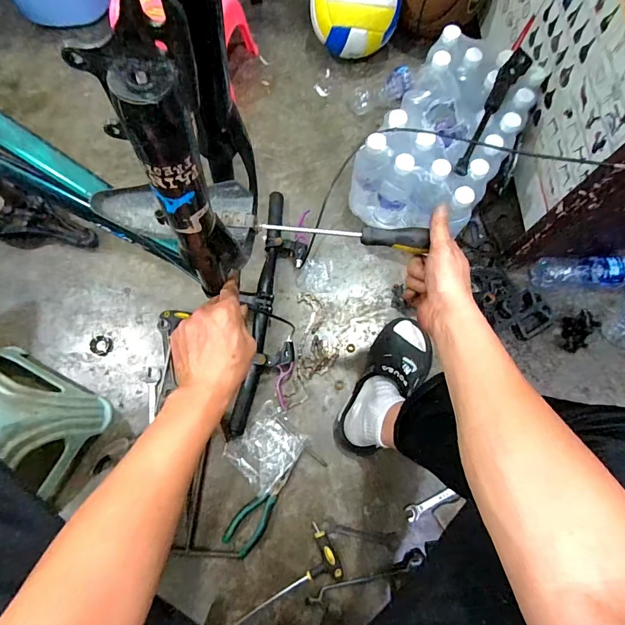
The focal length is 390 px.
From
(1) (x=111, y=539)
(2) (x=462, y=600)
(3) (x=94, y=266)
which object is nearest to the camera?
(1) (x=111, y=539)

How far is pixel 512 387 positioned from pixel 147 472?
31.4cm

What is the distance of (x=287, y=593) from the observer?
677 millimetres

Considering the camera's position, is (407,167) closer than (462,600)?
No

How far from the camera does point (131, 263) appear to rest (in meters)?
0.858

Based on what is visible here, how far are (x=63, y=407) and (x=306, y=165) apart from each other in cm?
70.6

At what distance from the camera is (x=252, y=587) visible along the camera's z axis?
678mm

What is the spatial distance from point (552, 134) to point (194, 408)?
80.5 centimetres

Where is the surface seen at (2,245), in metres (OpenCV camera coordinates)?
(-0.699, -0.151, 0.879)

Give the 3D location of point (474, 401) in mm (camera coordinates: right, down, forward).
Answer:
(139, 76, 334)

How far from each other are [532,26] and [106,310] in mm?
1054

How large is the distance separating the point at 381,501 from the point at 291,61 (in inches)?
41.39

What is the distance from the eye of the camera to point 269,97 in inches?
38.58

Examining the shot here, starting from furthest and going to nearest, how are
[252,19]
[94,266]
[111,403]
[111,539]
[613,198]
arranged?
[252,19] > [94,266] > [111,403] > [613,198] > [111,539]

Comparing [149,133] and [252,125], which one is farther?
[252,125]

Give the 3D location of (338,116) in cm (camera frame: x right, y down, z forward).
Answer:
(6.4, -48.0, 95.4)

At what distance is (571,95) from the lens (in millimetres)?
685

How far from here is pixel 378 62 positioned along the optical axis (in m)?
1.004

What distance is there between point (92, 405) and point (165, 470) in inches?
19.98

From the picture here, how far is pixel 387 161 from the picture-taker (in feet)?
2.264

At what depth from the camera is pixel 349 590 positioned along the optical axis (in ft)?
2.207

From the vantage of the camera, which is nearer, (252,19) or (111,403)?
(111,403)

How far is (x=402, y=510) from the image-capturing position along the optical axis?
0.715 m
